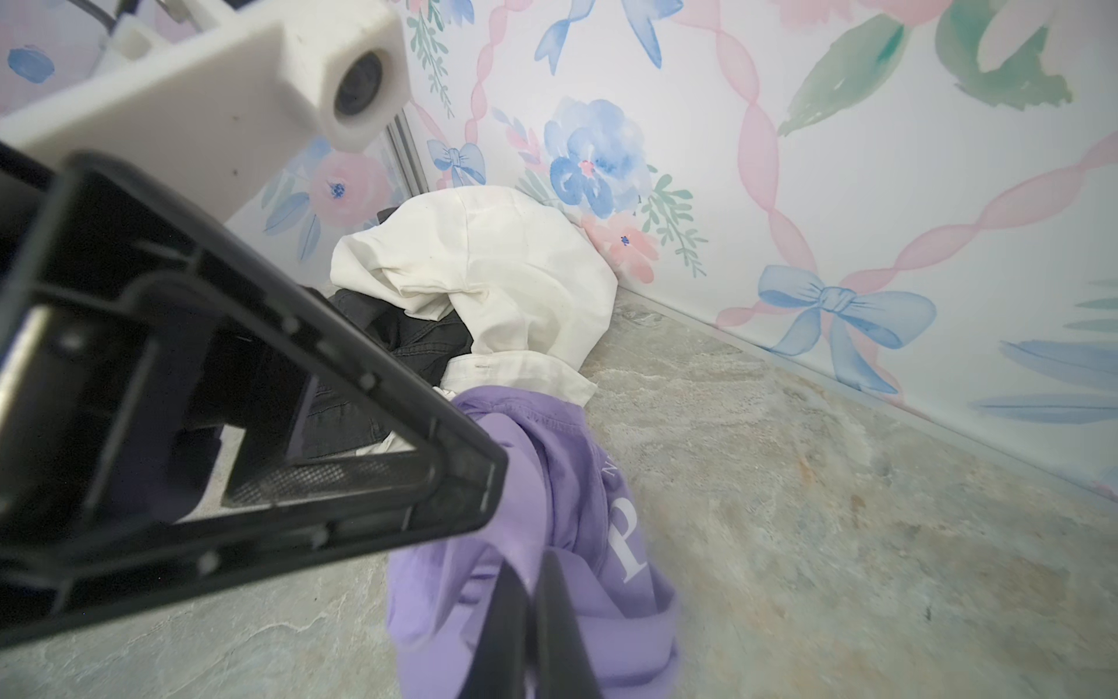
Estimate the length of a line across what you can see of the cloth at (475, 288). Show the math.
Actual size ~ 32.8 cm
Edge pixels: (331, 273), (613, 303)
Apparent size = sqrt((613 - 331)**2 + (303 - 273)**2) = 284 px
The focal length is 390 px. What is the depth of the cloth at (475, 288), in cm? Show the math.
Depth = focal length * actual size / apparent size = 390 * 32.8 / 284 = 45.0 cm
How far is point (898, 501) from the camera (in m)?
0.344
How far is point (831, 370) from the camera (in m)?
0.440
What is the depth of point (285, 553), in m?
0.065
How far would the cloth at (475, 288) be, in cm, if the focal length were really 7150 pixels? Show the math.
Depth = focal length * actual size / apparent size = 7150 * 32.8 / 284 = 825.8 cm
